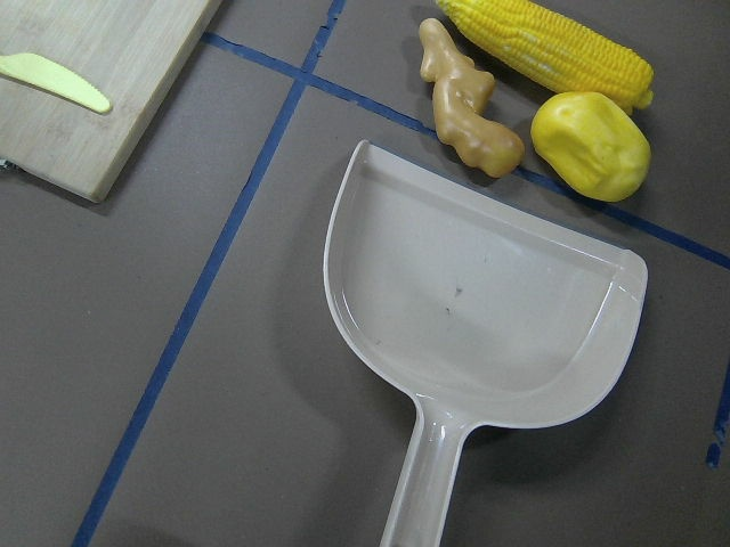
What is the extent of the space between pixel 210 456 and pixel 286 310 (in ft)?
0.36

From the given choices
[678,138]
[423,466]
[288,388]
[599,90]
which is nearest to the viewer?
[423,466]

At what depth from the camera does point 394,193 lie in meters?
0.40

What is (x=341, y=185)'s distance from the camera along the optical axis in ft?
1.21

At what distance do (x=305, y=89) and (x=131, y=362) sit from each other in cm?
23.7

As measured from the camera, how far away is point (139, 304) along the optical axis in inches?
14.44

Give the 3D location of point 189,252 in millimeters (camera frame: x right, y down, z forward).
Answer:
(-125, -17, 377)

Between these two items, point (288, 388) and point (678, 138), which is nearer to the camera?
point (288, 388)

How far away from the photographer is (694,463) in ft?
1.28

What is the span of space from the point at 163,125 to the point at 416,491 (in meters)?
0.31

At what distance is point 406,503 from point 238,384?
0.14 meters

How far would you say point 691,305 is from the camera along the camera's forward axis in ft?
1.36

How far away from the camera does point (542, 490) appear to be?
37.4 cm

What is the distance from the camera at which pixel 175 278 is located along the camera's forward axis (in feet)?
1.22

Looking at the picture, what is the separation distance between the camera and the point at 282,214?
0.39 metres

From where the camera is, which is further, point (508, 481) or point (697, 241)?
point (697, 241)

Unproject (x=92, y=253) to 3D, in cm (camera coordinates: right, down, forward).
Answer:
(-19.0, -1.6, 36.9)

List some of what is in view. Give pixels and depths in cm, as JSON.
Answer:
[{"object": "corn", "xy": [548, 47], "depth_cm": 39.8}]
